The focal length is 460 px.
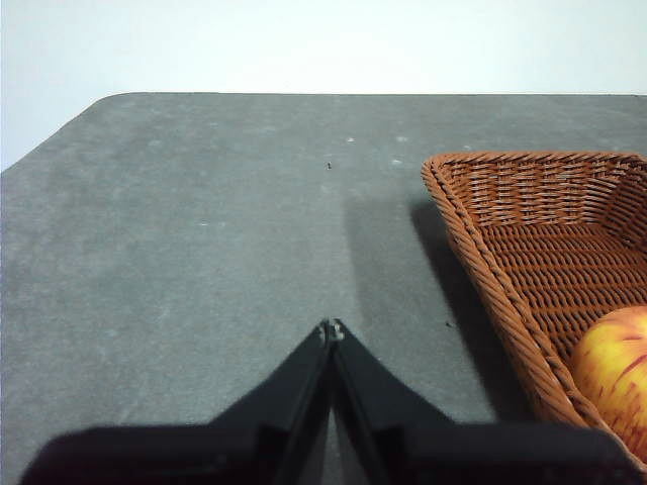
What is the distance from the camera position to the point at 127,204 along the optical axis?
41.8 cm

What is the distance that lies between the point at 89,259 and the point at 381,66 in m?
0.53

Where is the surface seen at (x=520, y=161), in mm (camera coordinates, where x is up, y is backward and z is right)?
(68, -379, 155)

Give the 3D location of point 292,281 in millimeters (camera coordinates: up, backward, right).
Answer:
(-28, -332, -28)

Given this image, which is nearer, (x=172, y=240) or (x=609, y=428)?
(x=609, y=428)

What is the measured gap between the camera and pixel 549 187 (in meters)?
0.39

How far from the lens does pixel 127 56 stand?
67.1 cm

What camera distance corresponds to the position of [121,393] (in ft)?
0.82

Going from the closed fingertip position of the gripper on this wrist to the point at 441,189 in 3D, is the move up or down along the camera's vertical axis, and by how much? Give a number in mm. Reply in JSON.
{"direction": "up", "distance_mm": 65}

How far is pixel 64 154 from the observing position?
50.9cm

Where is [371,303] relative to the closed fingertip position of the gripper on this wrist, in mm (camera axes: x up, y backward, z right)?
(-15, -182, 28)

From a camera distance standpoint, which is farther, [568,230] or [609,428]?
[568,230]

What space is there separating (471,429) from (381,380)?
0.04 m

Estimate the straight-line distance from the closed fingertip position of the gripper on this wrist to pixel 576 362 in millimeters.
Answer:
129

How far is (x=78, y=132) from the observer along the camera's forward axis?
569 mm

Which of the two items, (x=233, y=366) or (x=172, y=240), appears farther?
(x=172, y=240)

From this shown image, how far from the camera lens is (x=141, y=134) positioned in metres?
0.56

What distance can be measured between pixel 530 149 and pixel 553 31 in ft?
0.89

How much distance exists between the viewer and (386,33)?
68.2 cm

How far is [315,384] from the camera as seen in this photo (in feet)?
0.32

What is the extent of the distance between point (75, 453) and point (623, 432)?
0.19 m

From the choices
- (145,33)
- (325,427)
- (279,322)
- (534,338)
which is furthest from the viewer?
(145,33)

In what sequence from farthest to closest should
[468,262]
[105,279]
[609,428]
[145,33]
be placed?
[145,33] > [105,279] > [468,262] > [609,428]

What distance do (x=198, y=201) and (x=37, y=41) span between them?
0.44 meters

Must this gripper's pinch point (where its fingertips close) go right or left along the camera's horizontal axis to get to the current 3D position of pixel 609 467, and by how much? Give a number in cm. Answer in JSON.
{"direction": "right", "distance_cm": 3.1}

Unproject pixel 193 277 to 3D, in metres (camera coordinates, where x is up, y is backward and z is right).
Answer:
(-0.025, -0.333, -0.100)

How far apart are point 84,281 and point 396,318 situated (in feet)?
0.72
